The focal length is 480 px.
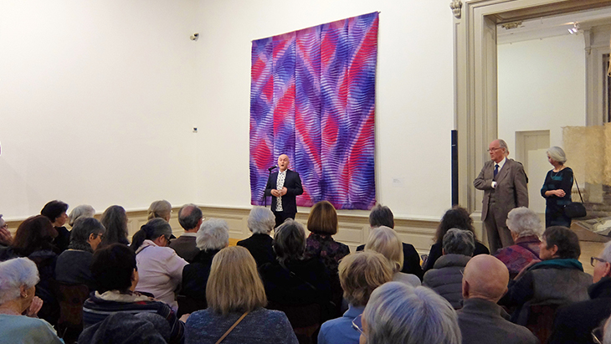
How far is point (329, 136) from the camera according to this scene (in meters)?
7.12

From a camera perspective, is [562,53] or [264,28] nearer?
[264,28]

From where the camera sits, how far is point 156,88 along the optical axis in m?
8.33

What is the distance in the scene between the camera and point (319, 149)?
7.28m

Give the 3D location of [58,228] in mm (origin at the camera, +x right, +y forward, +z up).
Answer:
(-2169, 4127, -499)

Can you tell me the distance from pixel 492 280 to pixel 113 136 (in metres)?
7.13

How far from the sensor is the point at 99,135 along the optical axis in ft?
24.8

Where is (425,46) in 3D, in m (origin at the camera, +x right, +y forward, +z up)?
(1.58, 6.29, 1.65)

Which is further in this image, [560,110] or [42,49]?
[560,110]

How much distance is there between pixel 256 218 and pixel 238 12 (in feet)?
18.7

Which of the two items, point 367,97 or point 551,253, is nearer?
point 551,253

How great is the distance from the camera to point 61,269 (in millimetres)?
3039

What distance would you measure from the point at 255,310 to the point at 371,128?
16.3ft

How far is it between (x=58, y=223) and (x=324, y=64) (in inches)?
174

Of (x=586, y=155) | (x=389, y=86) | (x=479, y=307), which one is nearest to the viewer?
(x=479, y=307)

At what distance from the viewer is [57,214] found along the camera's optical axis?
4158 mm

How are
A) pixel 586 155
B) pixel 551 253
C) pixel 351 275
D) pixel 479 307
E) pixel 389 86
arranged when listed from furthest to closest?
pixel 586 155 > pixel 389 86 > pixel 551 253 > pixel 351 275 > pixel 479 307

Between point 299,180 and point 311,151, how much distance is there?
74cm

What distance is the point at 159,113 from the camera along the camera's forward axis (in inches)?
330

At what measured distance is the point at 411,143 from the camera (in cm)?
647

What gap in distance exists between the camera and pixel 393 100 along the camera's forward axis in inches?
260

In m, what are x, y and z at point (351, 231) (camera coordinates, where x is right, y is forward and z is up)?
(0.66, 6.96, -0.87)

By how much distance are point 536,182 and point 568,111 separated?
5.74 ft
